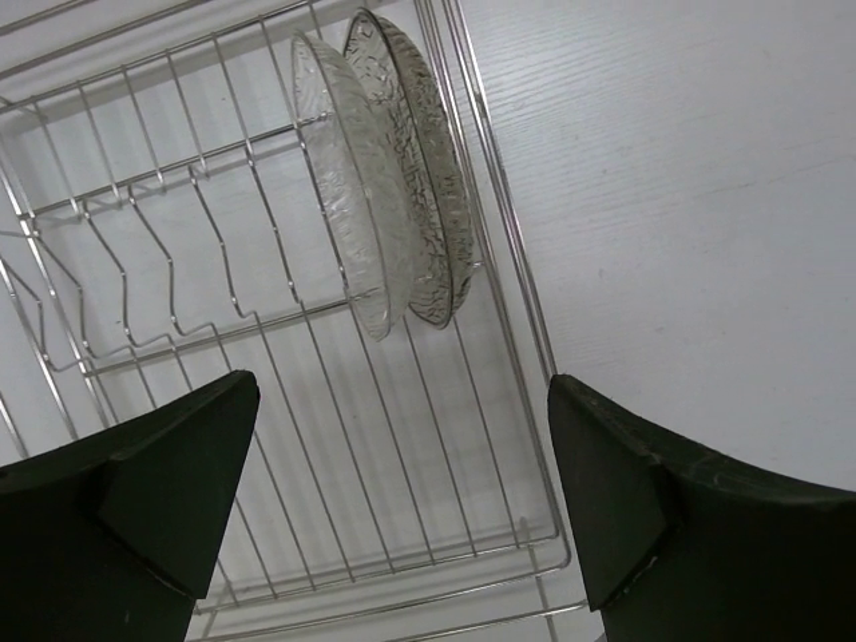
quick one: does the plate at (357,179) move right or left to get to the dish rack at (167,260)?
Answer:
Left
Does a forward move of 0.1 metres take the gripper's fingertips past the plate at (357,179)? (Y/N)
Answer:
Y
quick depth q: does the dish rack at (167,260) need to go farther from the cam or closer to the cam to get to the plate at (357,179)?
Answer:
Closer
